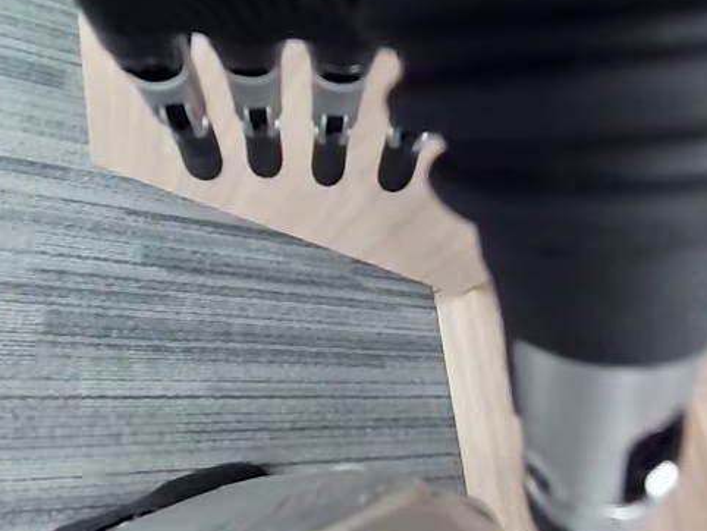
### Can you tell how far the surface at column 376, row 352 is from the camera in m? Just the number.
0.517

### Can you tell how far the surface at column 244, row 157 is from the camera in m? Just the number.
0.351

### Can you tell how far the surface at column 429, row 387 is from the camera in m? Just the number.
0.531

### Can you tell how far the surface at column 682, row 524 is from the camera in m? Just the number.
0.537

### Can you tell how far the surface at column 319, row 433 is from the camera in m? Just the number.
0.451

